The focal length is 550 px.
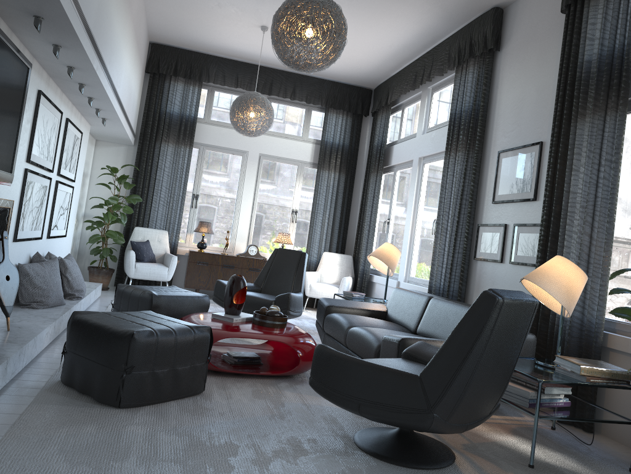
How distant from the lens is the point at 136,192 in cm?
728

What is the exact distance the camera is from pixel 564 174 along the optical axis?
3831 mm

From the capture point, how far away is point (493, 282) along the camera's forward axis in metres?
4.62

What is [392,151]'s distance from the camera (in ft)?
24.0

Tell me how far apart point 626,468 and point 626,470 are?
0.03 m

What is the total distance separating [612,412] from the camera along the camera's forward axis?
2839 mm

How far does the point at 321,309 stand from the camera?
4800 millimetres

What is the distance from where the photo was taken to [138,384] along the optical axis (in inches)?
104

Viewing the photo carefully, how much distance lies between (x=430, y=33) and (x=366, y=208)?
2636 millimetres

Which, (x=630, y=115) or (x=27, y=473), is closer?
(x=27, y=473)

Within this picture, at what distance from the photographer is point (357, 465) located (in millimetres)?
2283

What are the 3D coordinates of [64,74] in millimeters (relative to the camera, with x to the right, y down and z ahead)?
(-1843, -1031, 4009)

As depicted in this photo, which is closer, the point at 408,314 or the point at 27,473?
the point at 27,473

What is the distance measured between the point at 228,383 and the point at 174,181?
4.53 meters

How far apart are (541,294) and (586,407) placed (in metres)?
0.64

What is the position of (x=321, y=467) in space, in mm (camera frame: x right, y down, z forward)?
(24, 1022, 2213)

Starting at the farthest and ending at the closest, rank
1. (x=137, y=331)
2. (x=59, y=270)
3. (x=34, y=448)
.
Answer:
(x=59, y=270) > (x=137, y=331) > (x=34, y=448)

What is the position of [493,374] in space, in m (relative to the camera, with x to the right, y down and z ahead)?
(0.74, 0.66, 2.27)

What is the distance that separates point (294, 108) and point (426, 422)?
20.6 feet

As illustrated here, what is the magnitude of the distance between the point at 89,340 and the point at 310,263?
5193mm

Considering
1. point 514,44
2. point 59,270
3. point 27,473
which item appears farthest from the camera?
point 514,44

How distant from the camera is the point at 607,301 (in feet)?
11.4

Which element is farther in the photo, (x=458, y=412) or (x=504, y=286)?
(x=504, y=286)
